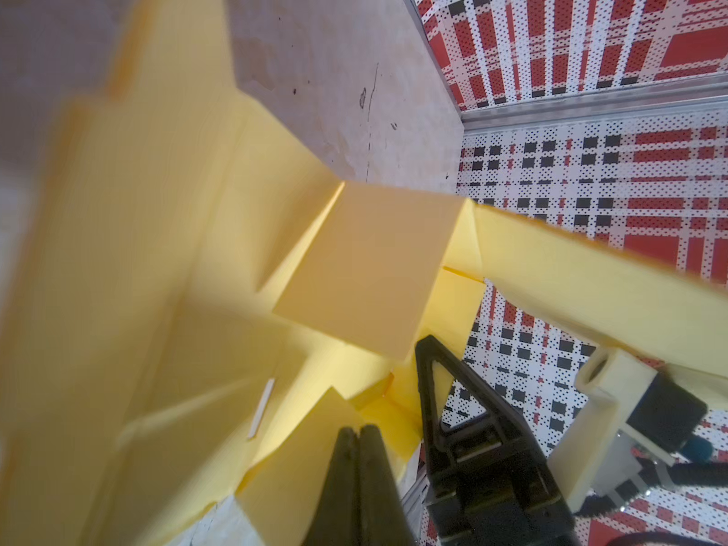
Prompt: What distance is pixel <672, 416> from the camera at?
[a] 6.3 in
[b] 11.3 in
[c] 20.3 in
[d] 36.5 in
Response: [a] 6.3 in

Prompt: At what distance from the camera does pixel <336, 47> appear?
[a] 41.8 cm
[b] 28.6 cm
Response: [b] 28.6 cm

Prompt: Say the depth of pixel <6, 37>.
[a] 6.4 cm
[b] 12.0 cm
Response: [b] 12.0 cm

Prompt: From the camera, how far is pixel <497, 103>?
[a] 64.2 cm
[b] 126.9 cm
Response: [a] 64.2 cm

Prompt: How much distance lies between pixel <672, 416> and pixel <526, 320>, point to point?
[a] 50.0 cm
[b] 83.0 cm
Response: [a] 50.0 cm

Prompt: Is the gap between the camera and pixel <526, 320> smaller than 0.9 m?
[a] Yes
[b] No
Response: [a] Yes

